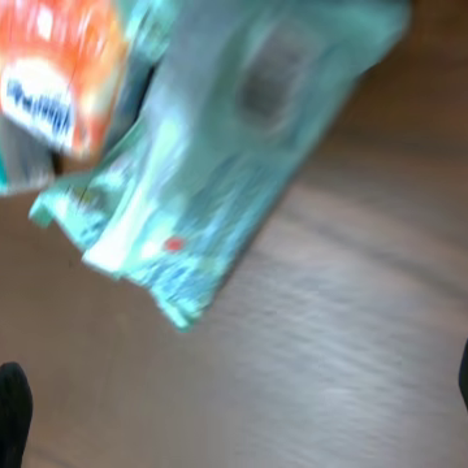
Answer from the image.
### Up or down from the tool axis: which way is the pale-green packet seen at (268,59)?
Up.

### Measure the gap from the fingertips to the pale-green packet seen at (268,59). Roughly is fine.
3 inches.

